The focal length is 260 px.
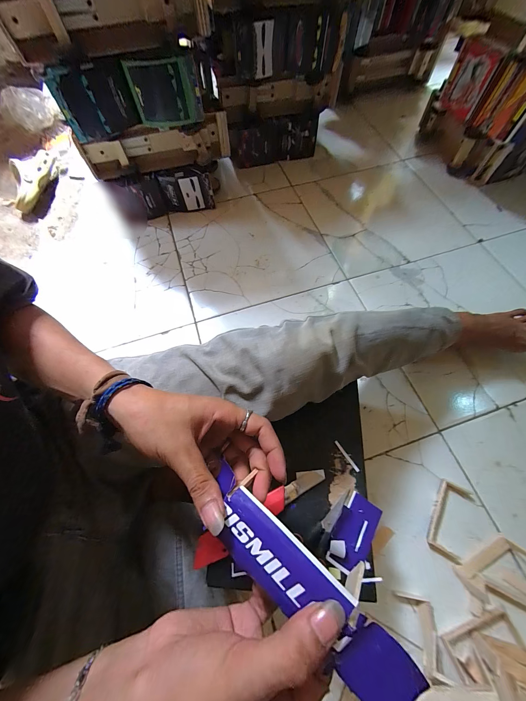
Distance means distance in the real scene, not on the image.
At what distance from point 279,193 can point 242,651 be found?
3.055 ft

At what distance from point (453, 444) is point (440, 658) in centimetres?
30.4

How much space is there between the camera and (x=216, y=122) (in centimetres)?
62.0

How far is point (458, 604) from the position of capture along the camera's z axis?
38.8 centimetres

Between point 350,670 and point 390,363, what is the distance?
0.332 meters

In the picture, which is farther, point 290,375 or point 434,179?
point 434,179

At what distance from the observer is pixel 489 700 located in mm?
305

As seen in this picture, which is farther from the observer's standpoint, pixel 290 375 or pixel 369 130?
pixel 369 130

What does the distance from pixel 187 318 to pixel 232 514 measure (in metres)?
0.509

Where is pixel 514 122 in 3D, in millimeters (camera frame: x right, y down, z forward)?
(623, -565, 638)

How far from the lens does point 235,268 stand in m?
0.689

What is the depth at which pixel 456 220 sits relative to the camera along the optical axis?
733 mm

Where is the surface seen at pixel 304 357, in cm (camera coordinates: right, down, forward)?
(4.6, 0.8, 28.5)

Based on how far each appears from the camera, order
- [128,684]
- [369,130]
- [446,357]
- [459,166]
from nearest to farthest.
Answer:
[128,684], [446,357], [459,166], [369,130]

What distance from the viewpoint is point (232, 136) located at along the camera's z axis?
2.520ft

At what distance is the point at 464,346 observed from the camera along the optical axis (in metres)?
0.555

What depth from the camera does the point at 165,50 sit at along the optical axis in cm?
48.8

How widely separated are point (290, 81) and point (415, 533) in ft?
3.647

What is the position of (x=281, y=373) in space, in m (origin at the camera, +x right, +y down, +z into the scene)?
(0.021, 0.025, 0.282)

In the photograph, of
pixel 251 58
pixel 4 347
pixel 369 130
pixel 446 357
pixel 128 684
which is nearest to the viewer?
pixel 128 684

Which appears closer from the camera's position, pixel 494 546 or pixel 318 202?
pixel 494 546

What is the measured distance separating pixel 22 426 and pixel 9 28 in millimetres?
665

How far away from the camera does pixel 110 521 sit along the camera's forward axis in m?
0.342
